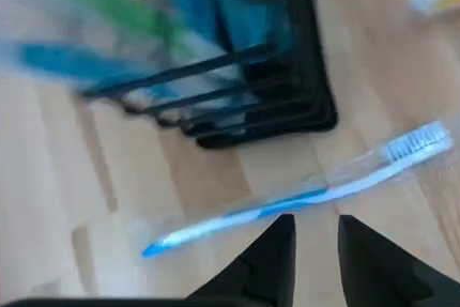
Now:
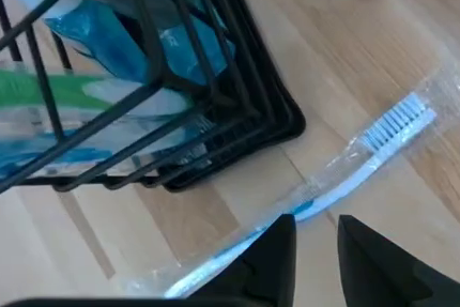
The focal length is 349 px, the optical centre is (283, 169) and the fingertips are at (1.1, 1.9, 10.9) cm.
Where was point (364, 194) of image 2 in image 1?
[372, 196]
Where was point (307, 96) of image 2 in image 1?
[345, 100]
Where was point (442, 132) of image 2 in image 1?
[452, 161]
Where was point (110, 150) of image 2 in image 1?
[179, 94]
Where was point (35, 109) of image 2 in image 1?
[147, 38]
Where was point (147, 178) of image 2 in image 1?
[187, 128]
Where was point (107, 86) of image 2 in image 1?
[194, 38]
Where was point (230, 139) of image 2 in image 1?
[267, 117]
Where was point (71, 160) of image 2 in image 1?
[149, 93]
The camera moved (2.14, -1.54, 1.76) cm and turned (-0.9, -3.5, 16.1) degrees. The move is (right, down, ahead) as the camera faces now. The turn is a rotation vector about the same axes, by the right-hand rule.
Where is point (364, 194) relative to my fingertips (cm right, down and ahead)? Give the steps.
Match in image 1: (372, 196)
Lens distortion: small
With the camera's turn undone = (372, 196) rotated by (0.9, 3.5, -16.1) degrees = (398, 162)
Disparity in x = 398 - 364 = 34 px
Pixels from centre = 398 - 283 = 115 px
Depth = (focal length * move right - pixels from centre * move ahead) / disparity = (349 * 2.14 - 115 * 1.76) / 34 = (746.86 - 202.4) / 34 = 544.46 / 34 = 16.0 cm
Right of the camera = (x - centre x) * depth / focal length = (364 - 283) * 16.0 / 349 = 3.7 cm
Down from the camera = (y - centre y) * depth / focal length = (194 - 169) * 16.0 / 349 = 1.1 cm
Offset = (right, down, depth) - fingertips = (3.7, 1.1, 16.0) - (1.1, 1.9, 10.9) = (2.6, -0.8, 5.1) cm
Between the fingers? no
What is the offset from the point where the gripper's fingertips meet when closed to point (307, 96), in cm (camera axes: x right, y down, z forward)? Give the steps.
Match in image 1: (345, 100)
Lens distortion: small
With the camera's turn undone = (345, 100) rotated by (0.9, 3.5, -16.1) degrees = (344, 76)
Disparity in x = 344 - 307 = 37 px
Pixels from centre = 344 - 283 = 61 px
Depth = (focal length * move right - pixels from centre * move ahead) / disparity = (349 * 2.14 - 61 * 1.76) / 37 = (746.86 - 107.36) / 37 = 639.5 / 37 = 17.3 cm
Right of the camera = (x - centre x) * depth / focal length = (307 - 283) * 17.3 / 349 = 1.2 cm
Down from the camera = (y - centre y) * depth / focal length = (96 - 169) * 17.3 / 349 = -3.6 cm
Offset = (right, down, depth) - fingertips = (1.2, -3.6, 17.3) - (1.1, 1.9, 10.9) = (0.1, -5.5, 6.4) cm
Between the fingers? no
